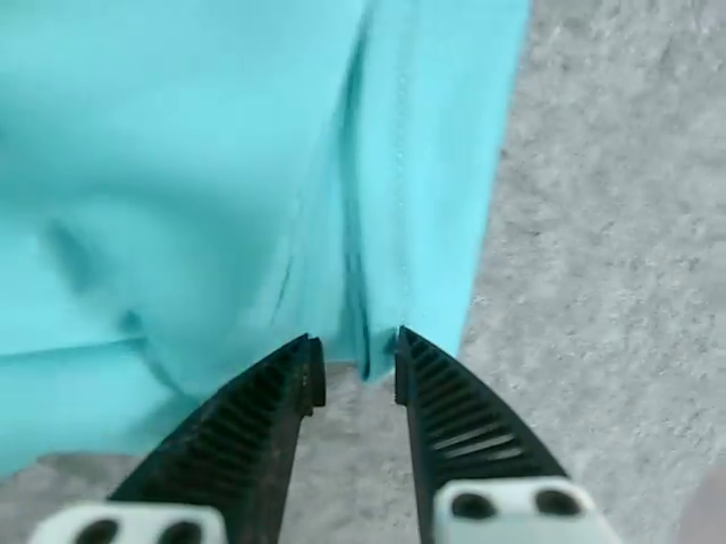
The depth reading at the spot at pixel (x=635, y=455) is two hundred thirty-seven millimetres.
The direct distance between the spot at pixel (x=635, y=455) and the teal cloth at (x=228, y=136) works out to two hundred thirty-two millimetres.
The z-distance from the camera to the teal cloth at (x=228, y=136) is one hundred seven millimetres.
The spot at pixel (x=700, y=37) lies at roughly one hundred forty-three millimetres from the camera.
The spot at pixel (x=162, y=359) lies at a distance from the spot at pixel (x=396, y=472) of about ninety-seven millimetres.
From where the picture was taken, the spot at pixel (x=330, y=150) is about one hundred eighteen millimetres away.
